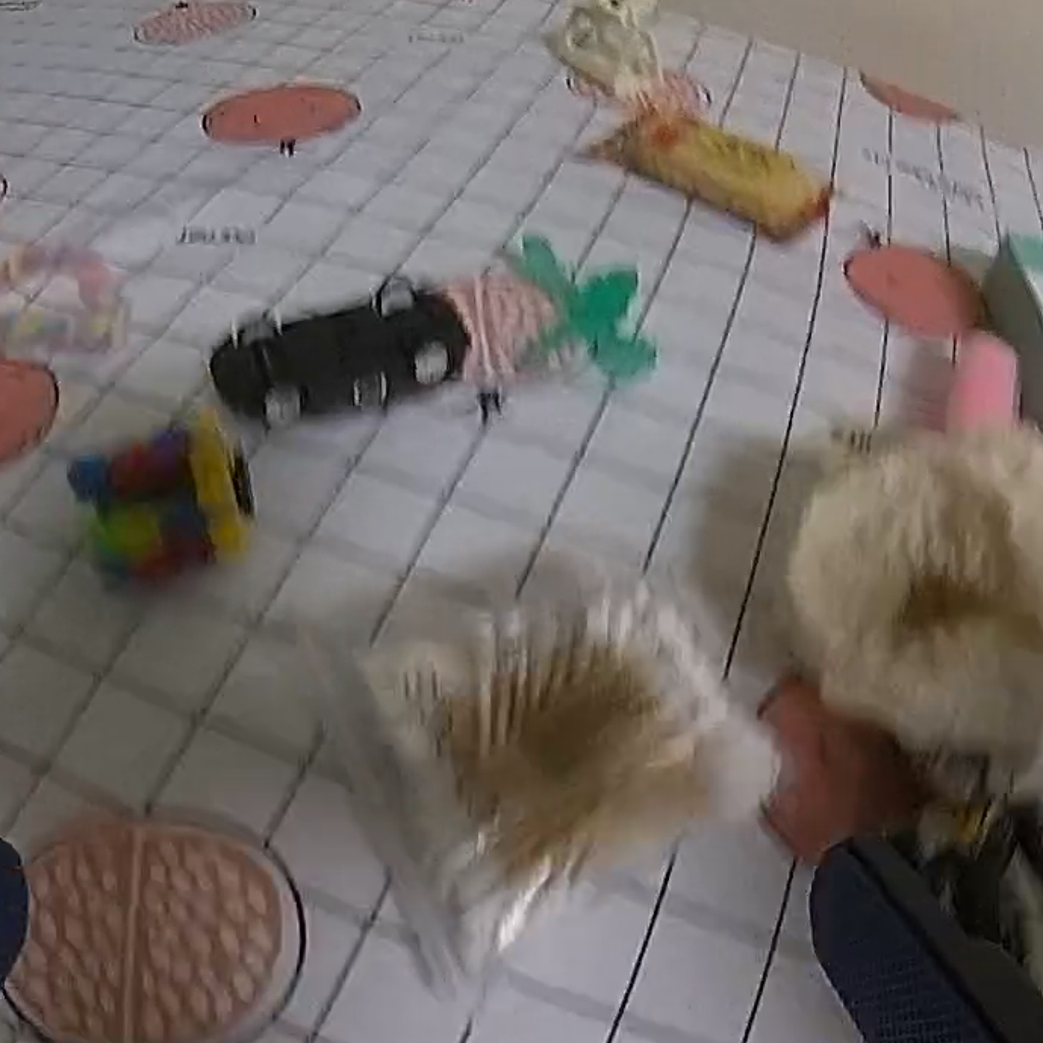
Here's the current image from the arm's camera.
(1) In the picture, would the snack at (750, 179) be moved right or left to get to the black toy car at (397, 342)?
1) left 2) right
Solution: 1
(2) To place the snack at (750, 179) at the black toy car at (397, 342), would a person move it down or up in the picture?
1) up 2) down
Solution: 2
